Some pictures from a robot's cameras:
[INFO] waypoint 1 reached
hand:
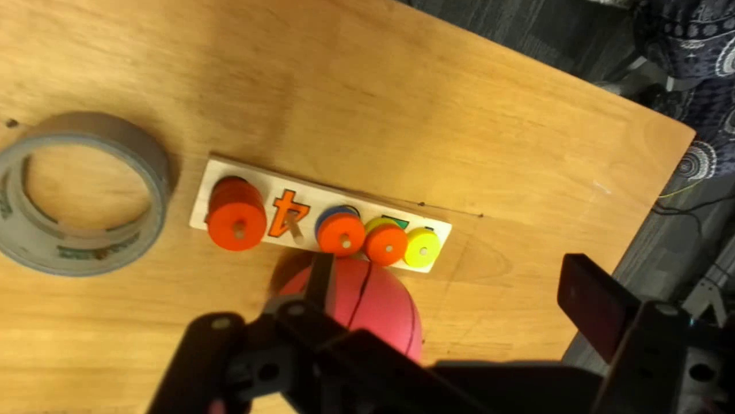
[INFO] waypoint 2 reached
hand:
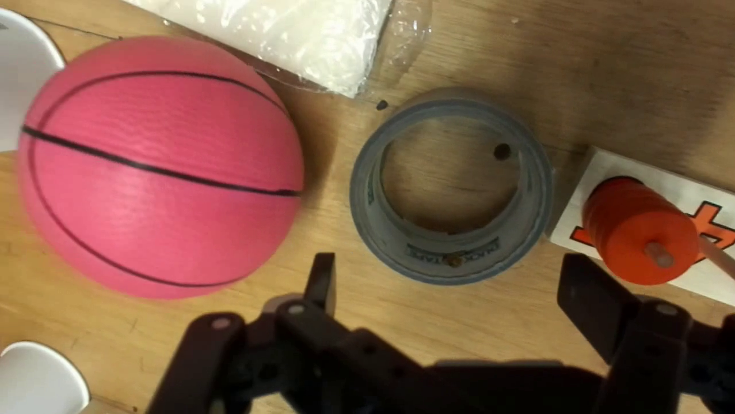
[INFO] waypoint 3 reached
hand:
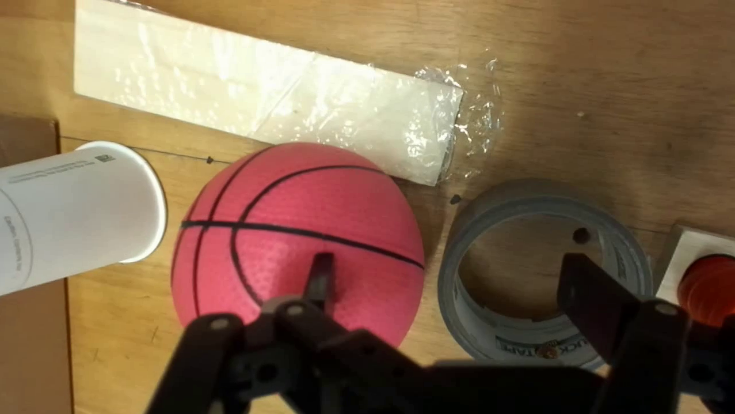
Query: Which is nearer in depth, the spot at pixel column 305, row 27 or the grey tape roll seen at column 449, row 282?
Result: the grey tape roll seen at column 449, row 282
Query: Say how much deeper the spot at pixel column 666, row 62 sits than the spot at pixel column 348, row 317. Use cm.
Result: 3.8 centimetres
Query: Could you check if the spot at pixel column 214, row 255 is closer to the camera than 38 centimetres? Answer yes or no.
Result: yes
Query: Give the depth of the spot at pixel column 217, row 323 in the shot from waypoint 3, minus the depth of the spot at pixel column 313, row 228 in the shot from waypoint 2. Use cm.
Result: -16.1 centimetres
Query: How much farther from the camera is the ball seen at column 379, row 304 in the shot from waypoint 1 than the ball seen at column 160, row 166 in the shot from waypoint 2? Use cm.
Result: 13.2 centimetres
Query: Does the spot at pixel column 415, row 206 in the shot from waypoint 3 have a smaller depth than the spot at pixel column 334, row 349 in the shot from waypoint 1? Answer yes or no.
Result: no
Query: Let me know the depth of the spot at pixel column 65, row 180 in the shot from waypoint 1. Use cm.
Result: 27.3 centimetres
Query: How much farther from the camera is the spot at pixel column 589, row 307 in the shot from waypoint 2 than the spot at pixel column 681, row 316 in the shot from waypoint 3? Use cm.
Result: 2.7 centimetres
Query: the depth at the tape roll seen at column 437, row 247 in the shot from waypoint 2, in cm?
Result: 23.2 centimetres
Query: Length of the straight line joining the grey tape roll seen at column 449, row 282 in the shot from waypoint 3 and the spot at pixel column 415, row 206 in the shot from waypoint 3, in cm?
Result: 5.8 centimetres
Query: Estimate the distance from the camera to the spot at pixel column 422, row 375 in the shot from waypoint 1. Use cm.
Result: 8.3 centimetres
